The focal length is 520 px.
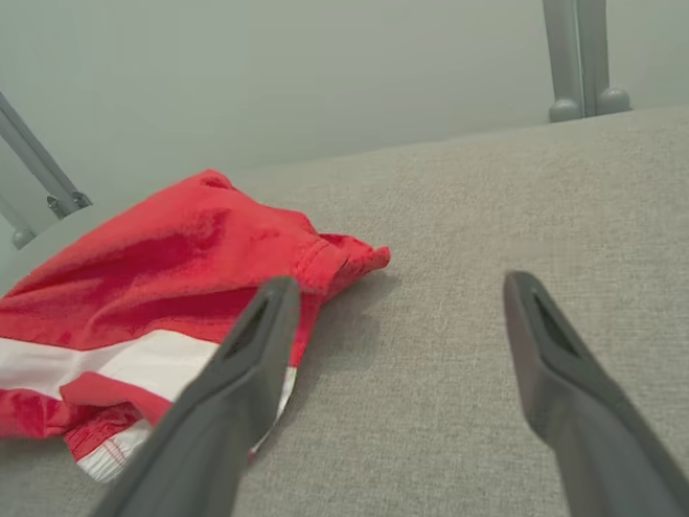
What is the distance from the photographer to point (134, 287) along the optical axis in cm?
29.2

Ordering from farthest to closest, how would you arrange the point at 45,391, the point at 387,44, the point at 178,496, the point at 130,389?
the point at 387,44, the point at 45,391, the point at 130,389, the point at 178,496

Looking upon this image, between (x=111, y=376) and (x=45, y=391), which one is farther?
(x=45, y=391)

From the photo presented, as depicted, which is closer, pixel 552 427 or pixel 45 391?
pixel 552 427

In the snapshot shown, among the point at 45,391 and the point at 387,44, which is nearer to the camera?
the point at 45,391

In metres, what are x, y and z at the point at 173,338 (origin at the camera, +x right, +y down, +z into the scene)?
(-0.088, 0.041, 0.274)

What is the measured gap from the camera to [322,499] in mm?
229

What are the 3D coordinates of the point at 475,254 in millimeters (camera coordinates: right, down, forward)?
(79, -2, 304)

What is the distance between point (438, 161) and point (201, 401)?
0.372 meters

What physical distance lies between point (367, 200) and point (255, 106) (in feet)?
1.688

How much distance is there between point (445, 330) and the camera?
0.885 ft

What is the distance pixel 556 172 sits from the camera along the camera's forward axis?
34.6 centimetres

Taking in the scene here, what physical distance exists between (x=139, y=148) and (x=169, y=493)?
101.7 cm

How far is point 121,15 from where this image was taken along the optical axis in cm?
80.8

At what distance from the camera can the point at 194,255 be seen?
10.73 inches

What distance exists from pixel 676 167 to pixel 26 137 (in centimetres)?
113.4

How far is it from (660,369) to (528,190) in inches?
6.21

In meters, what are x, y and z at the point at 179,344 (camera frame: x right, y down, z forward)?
(-0.084, 0.044, 0.271)

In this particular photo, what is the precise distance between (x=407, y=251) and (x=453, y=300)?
5.9cm

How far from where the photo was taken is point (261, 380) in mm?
87

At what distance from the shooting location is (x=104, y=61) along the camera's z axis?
0.876 m

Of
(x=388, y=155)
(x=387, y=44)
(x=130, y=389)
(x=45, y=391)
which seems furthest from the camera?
(x=387, y=44)

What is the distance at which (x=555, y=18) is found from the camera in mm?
624
